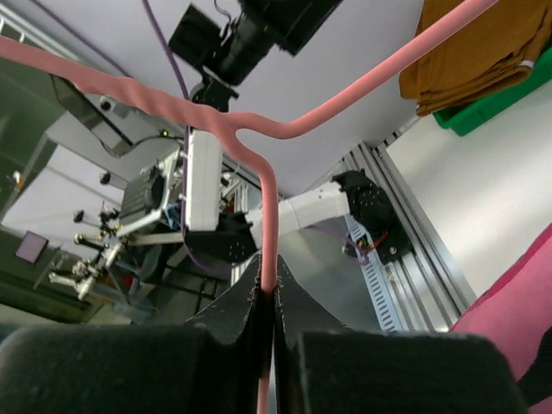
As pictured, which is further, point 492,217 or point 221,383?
point 492,217

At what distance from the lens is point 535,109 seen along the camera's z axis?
1.926 ft

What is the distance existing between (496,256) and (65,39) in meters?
0.950

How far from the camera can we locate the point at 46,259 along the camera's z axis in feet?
11.409

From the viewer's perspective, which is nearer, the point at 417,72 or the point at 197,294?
the point at 417,72

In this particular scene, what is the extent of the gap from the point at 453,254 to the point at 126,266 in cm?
362.1

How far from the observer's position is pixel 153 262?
8.604ft

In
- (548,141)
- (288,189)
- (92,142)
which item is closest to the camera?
(548,141)

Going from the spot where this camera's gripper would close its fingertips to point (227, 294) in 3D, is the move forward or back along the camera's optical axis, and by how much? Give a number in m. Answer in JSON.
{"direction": "back", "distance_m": 0.052}

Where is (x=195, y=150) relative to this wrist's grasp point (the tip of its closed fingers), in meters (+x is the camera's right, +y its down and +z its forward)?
(-0.123, -0.114, 0.385)

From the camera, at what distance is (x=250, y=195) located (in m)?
1.210

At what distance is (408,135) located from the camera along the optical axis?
81.2 centimetres

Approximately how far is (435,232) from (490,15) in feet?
1.497

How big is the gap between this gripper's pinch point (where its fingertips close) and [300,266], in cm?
75.8

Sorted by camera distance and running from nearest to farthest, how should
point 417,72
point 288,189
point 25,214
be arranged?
point 417,72
point 288,189
point 25,214

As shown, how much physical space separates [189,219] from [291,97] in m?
0.459

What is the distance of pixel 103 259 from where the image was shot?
310.3cm

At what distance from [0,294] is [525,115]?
501.8 cm

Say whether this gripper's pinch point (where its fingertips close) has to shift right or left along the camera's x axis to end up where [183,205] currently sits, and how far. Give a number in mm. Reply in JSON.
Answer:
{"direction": "left", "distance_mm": 158}

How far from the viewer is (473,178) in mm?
615

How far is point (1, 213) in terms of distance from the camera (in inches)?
128.45

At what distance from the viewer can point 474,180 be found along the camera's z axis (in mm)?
610

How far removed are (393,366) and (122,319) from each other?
4572 mm

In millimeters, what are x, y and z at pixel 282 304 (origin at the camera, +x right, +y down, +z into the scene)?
(2, 25, 89)

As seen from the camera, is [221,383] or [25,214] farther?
[25,214]

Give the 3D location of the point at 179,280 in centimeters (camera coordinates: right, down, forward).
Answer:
(-88.2, 65.0, 309.8)

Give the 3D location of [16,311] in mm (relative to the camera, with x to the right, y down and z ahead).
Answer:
(-3128, 1230, 4032)
